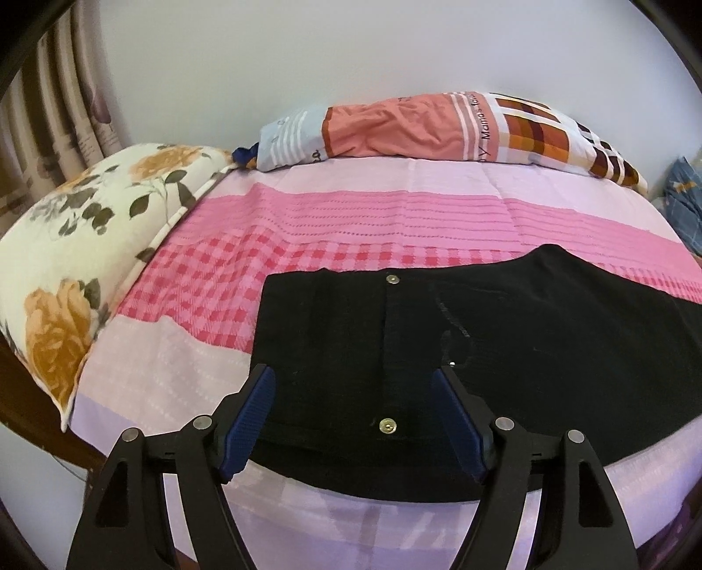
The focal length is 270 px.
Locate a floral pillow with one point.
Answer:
[84, 246]

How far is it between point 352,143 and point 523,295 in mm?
450

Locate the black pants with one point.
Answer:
[483, 333]

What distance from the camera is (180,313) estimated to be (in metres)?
0.27

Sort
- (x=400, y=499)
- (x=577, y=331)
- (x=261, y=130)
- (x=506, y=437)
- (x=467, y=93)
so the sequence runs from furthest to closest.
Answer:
(x=261, y=130) → (x=467, y=93) → (x=577, y=331) → (x=400, y=499) → (x=506, y=437)

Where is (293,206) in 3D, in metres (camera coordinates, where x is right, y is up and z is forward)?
(-0.091, 0.143, 0.401)

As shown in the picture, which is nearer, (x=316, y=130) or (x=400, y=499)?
(x=400, y=499)

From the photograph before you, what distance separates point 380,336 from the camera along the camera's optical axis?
190mm

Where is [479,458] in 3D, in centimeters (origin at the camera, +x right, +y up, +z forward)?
(3.6, -4.6, 6.1)

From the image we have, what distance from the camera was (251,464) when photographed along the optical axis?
0.16 m

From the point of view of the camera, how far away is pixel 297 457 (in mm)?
145

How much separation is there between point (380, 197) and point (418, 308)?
24.5 centimetres

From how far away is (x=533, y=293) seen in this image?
212 mm

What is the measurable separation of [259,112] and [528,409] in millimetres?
792

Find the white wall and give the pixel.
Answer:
[307, 53]

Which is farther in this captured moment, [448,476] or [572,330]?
[572,330]

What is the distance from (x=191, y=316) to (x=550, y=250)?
0.42 meters

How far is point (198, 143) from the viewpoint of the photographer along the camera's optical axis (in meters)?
0.62

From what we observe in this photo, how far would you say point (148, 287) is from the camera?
30.1cm

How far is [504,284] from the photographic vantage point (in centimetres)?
21.4
